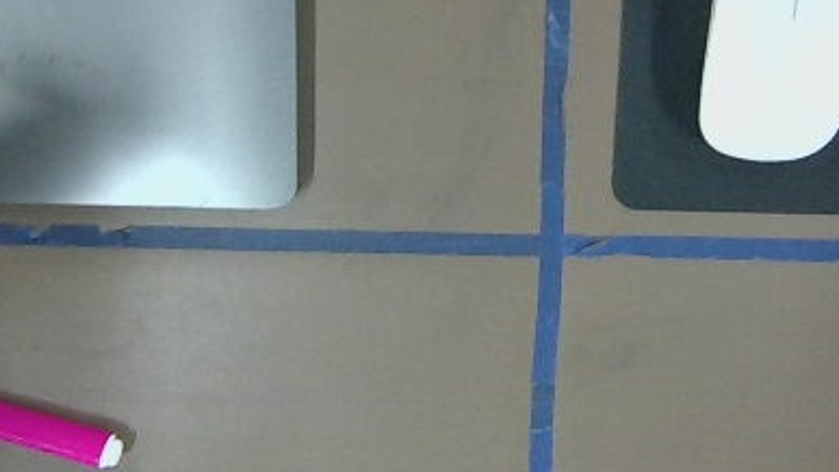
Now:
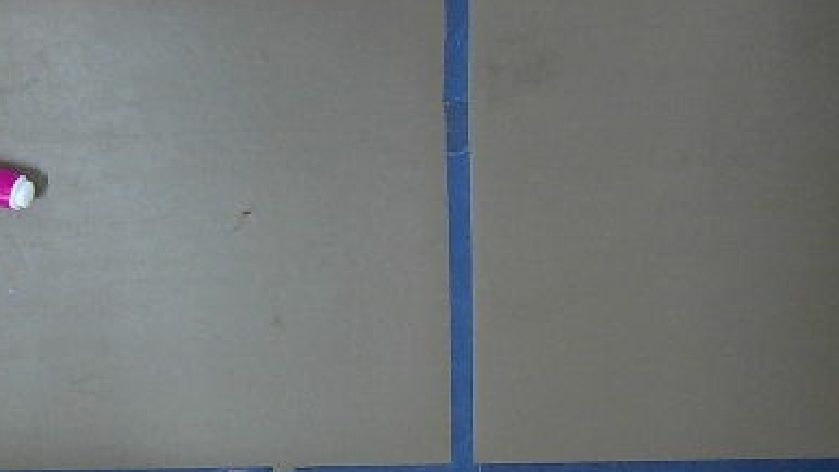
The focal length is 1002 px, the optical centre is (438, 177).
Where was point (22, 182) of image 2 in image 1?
[112, 442]
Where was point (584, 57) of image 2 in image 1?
[669, 348]
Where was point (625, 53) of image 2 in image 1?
[710, 345]
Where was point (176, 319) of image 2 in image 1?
out of view
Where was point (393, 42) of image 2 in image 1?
[484, 325]
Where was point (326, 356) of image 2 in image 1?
out of view
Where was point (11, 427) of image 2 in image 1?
out of view
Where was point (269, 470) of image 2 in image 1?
out of view
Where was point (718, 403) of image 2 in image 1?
out of view
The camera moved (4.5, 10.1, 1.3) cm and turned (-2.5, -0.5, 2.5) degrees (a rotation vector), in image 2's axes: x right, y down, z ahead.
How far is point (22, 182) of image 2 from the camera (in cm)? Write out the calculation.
Match in image 1: (112, 442)
Lens distortion: small
Without the rotation = (112, 442) rotated by (2.5, 0.5, -2.5) degrees = (136, 409)
Parallax in y = 409 − 182 = 227 px
Pixels from centre = 409 − 177 = 232 px
Depth = (focal length × move down − pixels from centre × move ahead) / parallax = (1002 × 10.1 − 232 × 1.3) / 227 = (10120.2 − 301.6) / 227 = 9818.6 / 227 = 43.3 cm
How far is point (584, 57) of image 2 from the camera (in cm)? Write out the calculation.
Match in image 1: (669, 348)
Lens distortion: small
Without the rotation = (669, 348) rotated by (2.5, 0.5, -2.5) degrees = (683, 293)
Parallax in y = 293 − 57 = 236 px
Pixels from centre = 293 − 177 = 116 px
Depth = (focal length × move down − pixels from centre × move ahead) / parallax = (1002 × 10.1 − 116 × 1.3) / 236 = (10120.2 − 150.8) / 236 = 9969.4 / 236 = 42.2 cm
